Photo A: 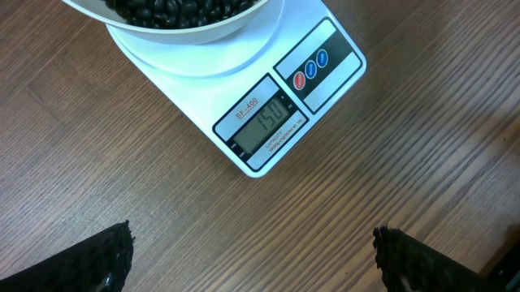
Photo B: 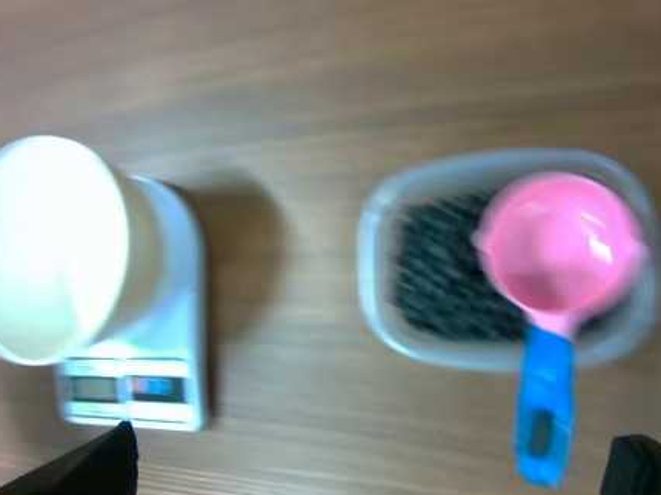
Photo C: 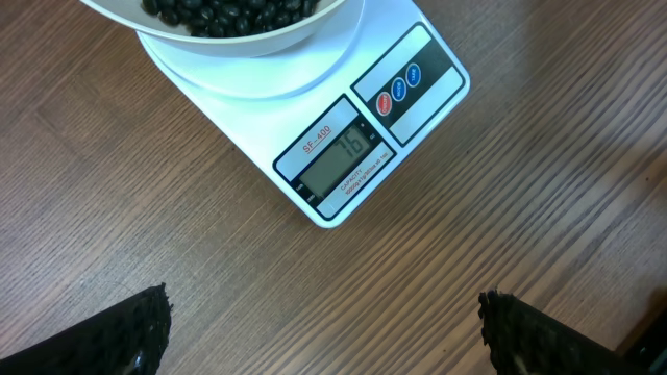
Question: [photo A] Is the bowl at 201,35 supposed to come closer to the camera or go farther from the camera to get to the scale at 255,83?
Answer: farther

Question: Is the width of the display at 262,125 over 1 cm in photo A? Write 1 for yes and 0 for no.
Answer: 1

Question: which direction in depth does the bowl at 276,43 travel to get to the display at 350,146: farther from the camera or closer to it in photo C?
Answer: farther

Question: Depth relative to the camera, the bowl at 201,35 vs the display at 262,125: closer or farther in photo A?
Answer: closer

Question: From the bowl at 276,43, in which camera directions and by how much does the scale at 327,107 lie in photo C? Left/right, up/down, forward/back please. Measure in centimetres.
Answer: 2.1 right, 1.2 down and 7.1 forward

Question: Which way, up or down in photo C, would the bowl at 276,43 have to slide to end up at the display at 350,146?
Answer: down

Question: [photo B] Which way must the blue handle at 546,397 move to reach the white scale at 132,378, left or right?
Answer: left

